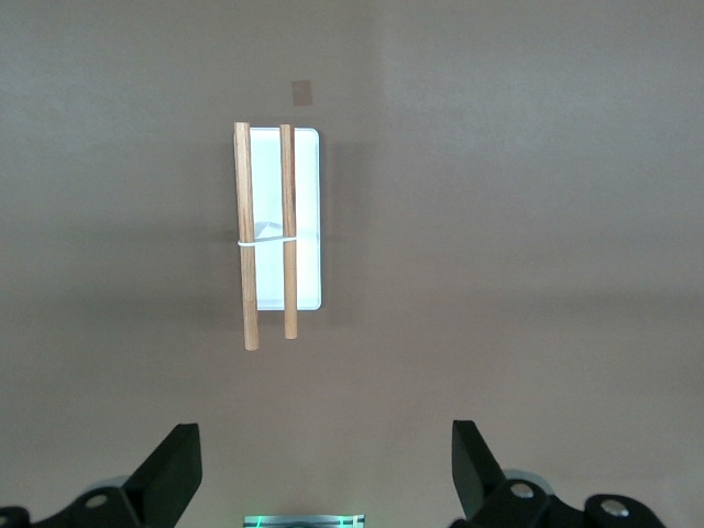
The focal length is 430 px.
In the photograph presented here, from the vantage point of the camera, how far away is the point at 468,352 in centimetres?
63.5

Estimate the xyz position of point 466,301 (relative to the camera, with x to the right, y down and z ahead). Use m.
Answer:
(0.161, 0.048, 0.614)

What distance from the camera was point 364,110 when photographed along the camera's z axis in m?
0.541

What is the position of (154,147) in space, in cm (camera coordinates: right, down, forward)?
(-25.6, -15.4, 53.9)

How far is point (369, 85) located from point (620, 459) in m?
0.709

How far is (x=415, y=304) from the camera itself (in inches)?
24.05

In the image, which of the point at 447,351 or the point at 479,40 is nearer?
the point at 479,40

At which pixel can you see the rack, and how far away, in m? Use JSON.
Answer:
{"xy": [309, 198], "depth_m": 0.560}

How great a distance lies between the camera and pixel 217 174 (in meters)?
0.551

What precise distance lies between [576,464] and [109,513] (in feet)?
2.555

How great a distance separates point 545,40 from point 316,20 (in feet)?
0.941

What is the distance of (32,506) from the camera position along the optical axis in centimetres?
65.9

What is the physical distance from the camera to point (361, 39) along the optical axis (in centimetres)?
52.0

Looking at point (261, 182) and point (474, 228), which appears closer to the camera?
point (261, 182)

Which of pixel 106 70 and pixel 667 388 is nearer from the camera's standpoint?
pixel 106 70

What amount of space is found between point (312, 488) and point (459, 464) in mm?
615

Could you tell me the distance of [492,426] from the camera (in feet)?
2.197

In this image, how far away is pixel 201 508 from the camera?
26.76 inches
